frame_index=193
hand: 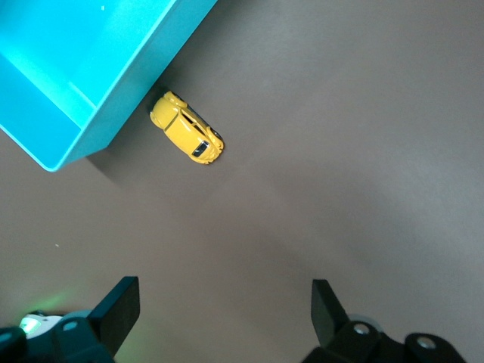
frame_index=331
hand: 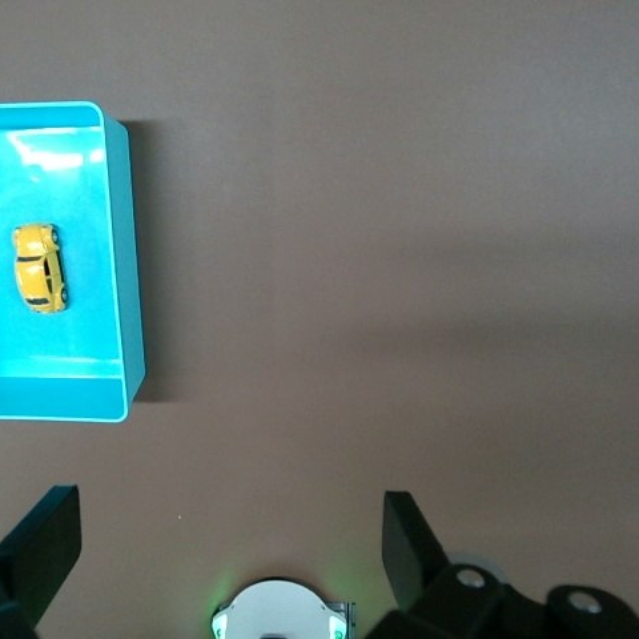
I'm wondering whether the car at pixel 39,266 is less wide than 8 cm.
yes
